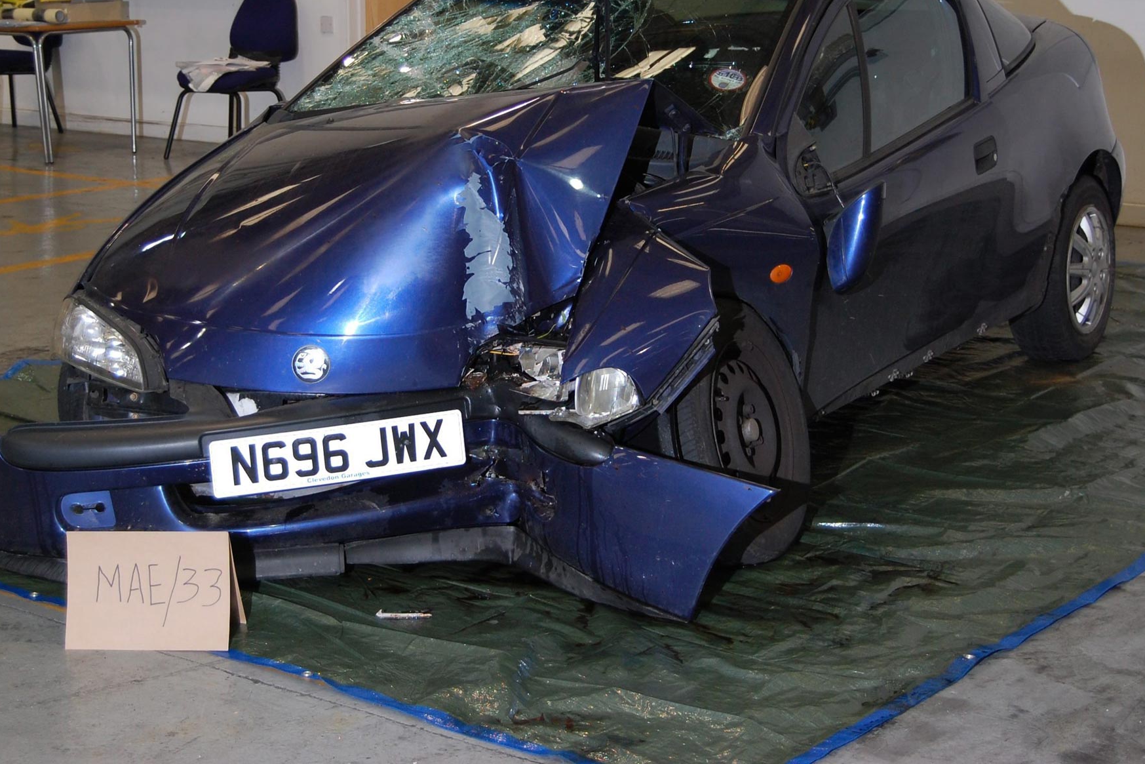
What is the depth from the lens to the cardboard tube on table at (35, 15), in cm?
978.1
